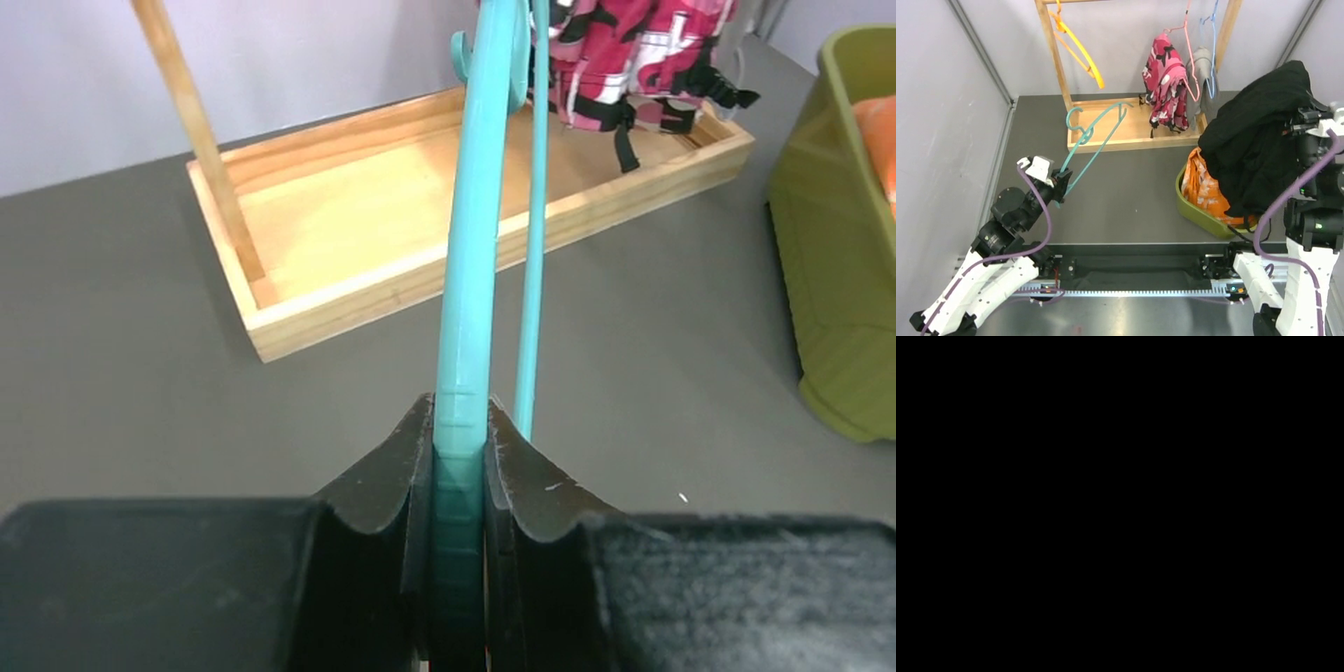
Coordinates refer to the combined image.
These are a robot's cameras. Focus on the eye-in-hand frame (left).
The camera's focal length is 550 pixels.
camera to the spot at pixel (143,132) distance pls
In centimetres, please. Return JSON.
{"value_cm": 61.8}
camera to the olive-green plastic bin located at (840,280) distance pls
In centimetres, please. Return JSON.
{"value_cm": 42.0}
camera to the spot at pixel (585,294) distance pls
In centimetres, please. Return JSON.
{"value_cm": 53.7}
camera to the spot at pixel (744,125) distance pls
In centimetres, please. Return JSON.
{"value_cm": 70.0}
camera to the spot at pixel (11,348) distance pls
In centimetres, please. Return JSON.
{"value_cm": 50.0}
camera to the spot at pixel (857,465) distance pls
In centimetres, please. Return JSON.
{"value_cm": 44.0}
